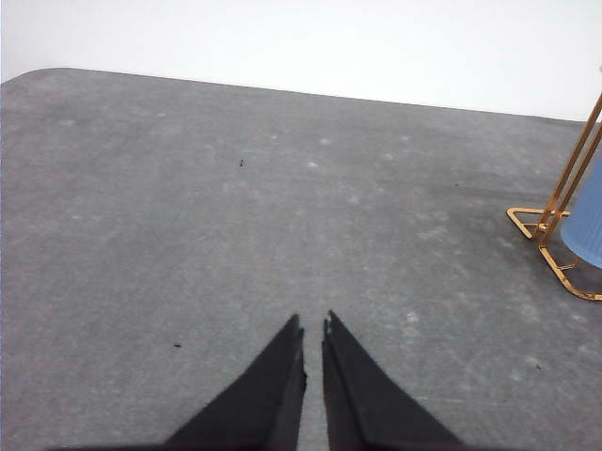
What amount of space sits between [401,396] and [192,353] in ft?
0.626

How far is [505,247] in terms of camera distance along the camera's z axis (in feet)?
1.241

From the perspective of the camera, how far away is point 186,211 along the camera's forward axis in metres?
0.369

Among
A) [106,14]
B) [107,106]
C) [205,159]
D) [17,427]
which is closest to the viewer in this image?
[17,427]

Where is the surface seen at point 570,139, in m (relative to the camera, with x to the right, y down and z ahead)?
(0.386, -0.128, 0.645)

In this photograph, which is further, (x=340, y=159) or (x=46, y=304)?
(x=340, y=159)

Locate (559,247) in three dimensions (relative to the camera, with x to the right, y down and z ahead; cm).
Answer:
(22.1, 2.0, 38.7)

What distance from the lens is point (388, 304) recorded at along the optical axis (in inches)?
11.84

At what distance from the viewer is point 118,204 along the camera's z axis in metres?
0.368

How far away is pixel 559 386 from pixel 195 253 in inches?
10.13

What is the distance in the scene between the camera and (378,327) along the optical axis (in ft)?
0.921

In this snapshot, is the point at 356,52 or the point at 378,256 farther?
the point at 356,52

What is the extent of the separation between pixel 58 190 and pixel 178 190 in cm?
9.9

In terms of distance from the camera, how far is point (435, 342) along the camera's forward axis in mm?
276

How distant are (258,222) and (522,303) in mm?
217

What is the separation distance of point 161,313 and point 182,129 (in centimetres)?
31.1

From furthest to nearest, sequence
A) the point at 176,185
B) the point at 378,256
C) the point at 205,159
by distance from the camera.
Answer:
the point at 205,159 → the point at 176,185 → the point at 378,256

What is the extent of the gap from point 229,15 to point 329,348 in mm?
651

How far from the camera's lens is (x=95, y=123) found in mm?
507

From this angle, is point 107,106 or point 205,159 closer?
point 205,159

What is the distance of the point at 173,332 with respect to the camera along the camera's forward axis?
259mm

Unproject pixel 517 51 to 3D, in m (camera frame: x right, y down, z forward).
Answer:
(0.316, -0.269, 0.664)

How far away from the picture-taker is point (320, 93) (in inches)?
27.69
